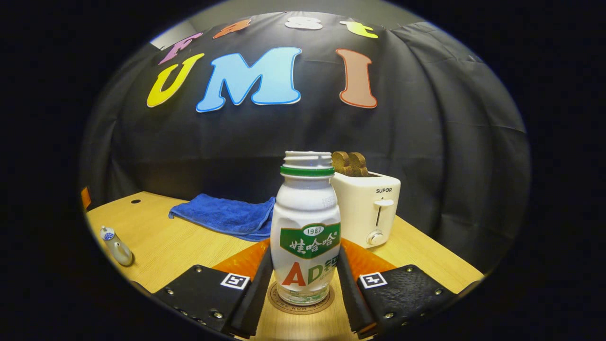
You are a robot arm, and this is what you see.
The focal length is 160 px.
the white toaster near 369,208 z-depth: 23cm
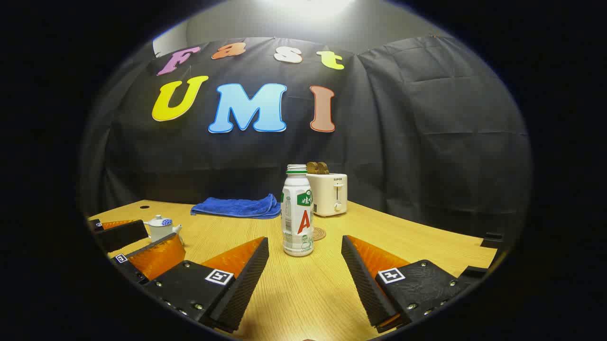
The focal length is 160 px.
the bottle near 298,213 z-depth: 26cm
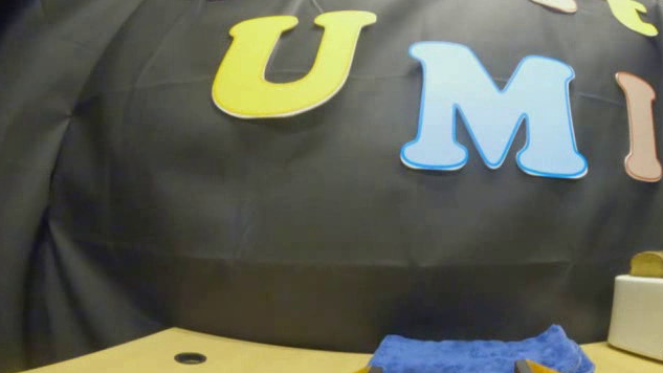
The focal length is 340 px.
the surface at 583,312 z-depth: 47cm
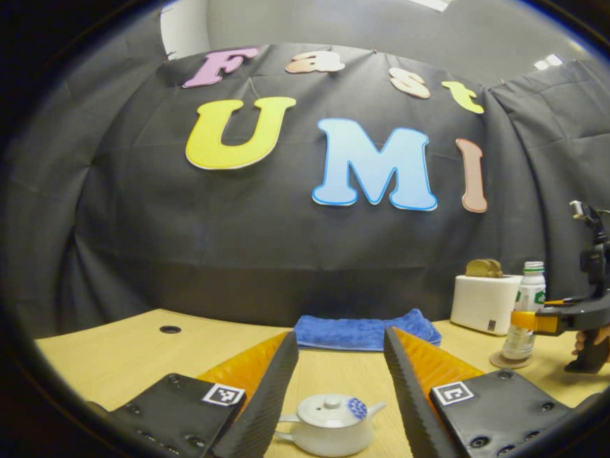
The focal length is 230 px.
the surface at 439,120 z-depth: 69cm
